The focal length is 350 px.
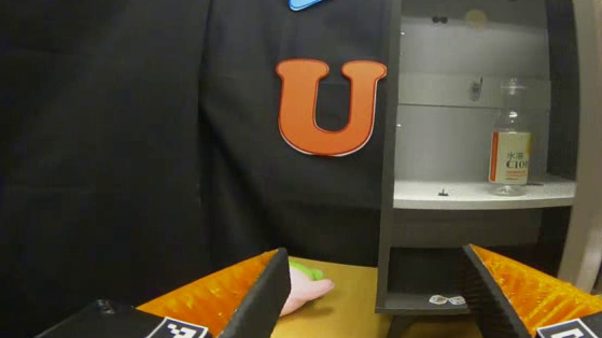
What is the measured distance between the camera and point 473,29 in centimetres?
59.4

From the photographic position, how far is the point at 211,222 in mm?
1074

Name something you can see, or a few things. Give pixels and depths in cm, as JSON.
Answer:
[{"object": "cabinet", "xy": [443, 66], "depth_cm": 63.0}, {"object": "bottle", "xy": [509, 143], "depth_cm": 41.8}, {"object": "pink plush toy", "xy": [305, 289], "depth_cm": 61.9}]

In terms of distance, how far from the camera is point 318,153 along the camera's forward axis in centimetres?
93.0

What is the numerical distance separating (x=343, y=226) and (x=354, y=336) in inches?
15.90

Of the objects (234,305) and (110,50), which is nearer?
(234,305)

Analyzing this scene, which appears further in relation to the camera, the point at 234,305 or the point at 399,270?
the point at 399,270

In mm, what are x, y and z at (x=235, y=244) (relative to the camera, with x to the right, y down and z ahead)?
(-217, 279, 1075)

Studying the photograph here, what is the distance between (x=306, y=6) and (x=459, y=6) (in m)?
0.472

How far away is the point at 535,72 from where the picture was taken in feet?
1.871

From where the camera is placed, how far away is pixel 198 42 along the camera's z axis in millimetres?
915

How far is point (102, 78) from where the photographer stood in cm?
74.1

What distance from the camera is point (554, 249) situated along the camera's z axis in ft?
1.784

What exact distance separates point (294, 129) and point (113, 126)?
49.4 centimetres

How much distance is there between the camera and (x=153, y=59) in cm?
82.8

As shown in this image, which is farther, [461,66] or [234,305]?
[461,66]

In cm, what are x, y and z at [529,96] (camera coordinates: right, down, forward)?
(47.1, -15.7, 58.6)

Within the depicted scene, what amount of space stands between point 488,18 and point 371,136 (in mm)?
443
